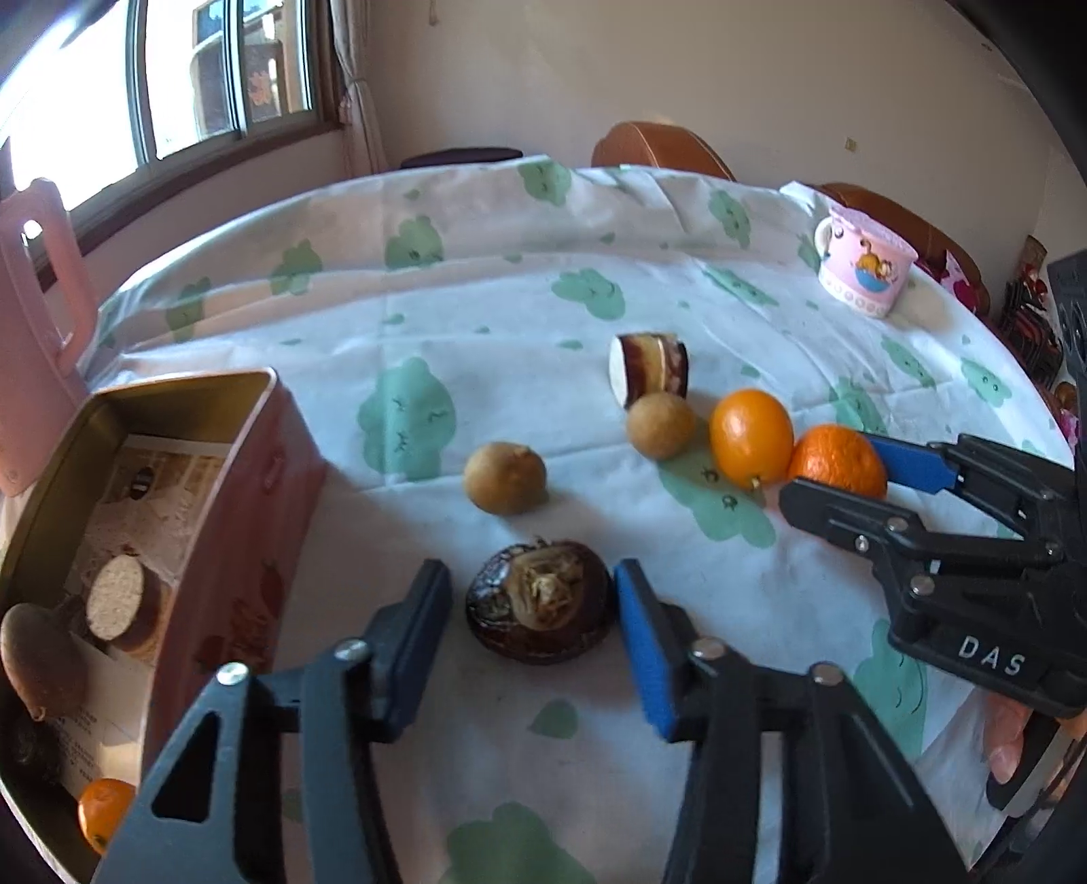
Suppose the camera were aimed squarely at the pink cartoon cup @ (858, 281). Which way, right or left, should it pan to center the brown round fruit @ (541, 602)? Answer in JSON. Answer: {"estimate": "left"}
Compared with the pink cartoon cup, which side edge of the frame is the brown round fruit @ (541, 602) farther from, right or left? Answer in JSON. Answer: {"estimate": "right"}
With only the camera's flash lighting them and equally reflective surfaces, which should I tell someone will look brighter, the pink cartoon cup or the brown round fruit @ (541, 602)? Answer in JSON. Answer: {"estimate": "the brown round fruit"}
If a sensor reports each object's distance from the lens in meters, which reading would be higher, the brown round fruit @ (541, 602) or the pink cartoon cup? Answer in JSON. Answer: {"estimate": "the pink cartoon cup"}
